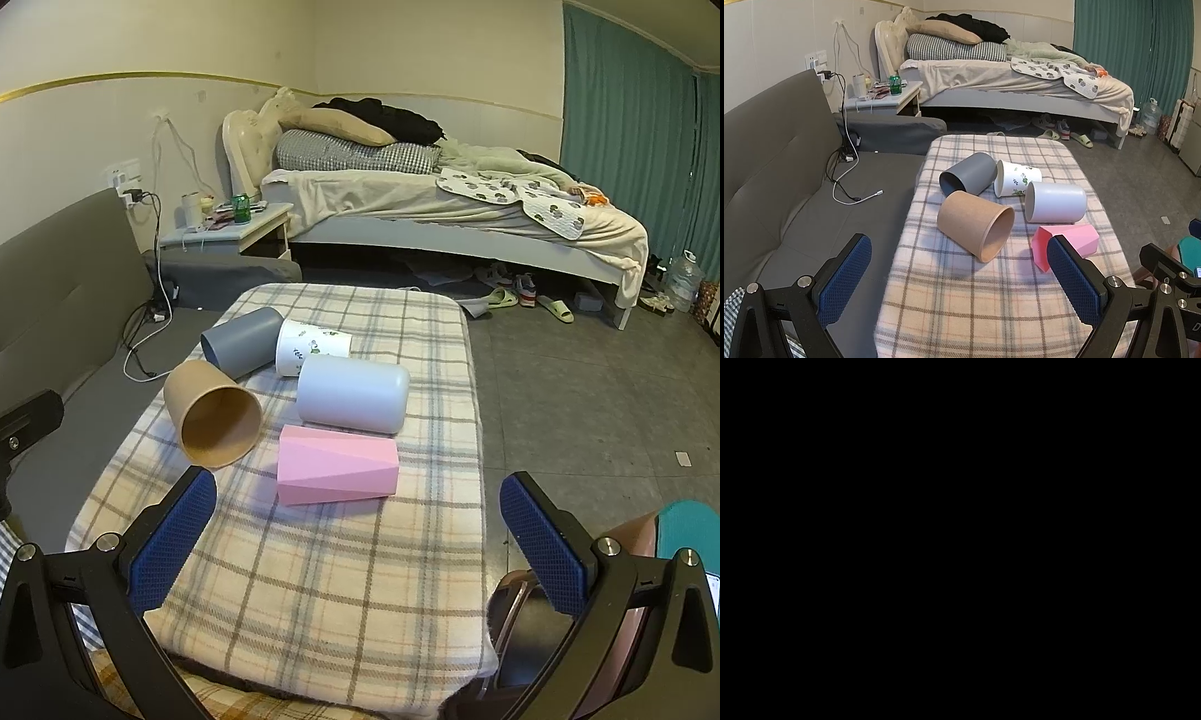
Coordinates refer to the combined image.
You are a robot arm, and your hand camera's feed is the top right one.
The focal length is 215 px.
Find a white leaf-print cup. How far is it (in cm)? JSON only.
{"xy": [1017, 178], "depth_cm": 38.0}
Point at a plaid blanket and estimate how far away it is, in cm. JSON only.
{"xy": [966, 303], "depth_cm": 25.0}
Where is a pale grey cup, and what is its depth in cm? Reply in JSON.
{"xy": [1055, 202], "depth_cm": 31.9}
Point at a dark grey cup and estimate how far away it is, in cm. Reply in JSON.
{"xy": [968, 174], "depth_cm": 37.5}
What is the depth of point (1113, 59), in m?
2.303
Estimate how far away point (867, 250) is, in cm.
10.1
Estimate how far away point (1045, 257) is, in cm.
27.5
